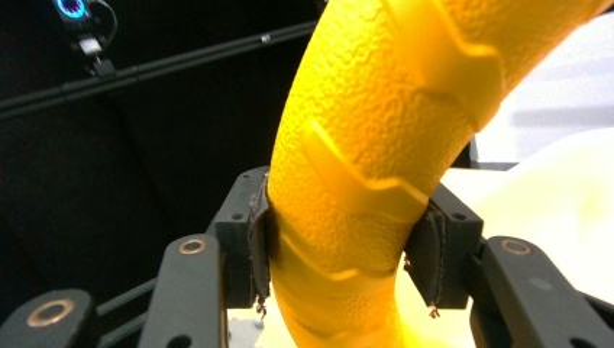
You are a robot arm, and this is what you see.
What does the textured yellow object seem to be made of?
Rubber or soft plastic
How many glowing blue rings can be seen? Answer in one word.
One
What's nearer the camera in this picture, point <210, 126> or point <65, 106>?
point <65, 106>
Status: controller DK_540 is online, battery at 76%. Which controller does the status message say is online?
The controller that is online is DK_540.
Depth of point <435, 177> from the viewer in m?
0.073 m
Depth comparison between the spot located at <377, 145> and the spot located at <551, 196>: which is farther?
the spot located at <551, 196>
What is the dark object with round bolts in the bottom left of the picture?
Part of the robot's gripper
